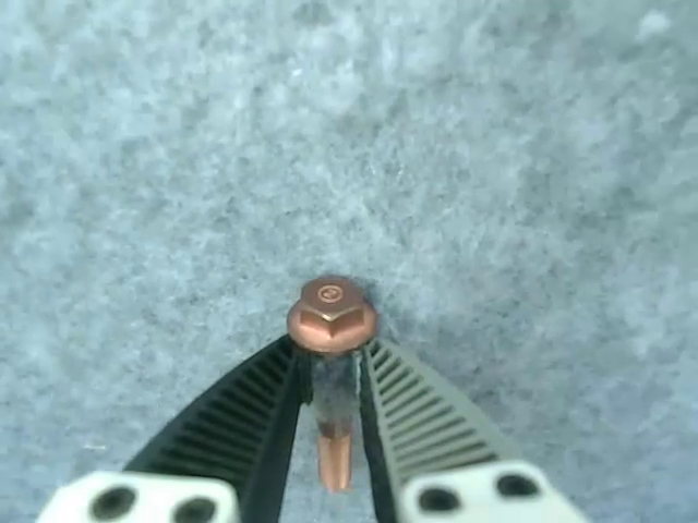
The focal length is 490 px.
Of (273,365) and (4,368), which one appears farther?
(4,368)

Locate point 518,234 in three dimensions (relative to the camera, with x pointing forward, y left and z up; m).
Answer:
(0.107, -0.037, 0.006)

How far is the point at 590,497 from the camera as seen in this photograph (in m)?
0.17

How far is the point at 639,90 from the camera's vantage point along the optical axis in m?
0.09

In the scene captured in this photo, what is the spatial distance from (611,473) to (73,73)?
0.604ft

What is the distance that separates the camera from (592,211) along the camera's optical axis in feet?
0.34

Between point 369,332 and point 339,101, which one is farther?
point 369,332

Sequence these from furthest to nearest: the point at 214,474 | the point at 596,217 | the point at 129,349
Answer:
the point at 129,349 → the point at 596,217 → the point at 214,474

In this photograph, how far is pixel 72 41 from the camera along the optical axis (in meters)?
0.09

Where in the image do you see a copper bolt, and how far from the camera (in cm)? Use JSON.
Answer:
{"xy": [333, 314], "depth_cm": 10.8}

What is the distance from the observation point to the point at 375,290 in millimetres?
117

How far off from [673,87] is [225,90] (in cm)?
8.1

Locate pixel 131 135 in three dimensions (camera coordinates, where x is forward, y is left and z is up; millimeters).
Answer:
(95, 42, 24)

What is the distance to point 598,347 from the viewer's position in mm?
127

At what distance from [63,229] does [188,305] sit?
0.03 metres

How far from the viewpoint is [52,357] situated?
0.13m

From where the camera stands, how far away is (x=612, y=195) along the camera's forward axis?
0.10m

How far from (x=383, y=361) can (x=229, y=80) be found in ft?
0.22
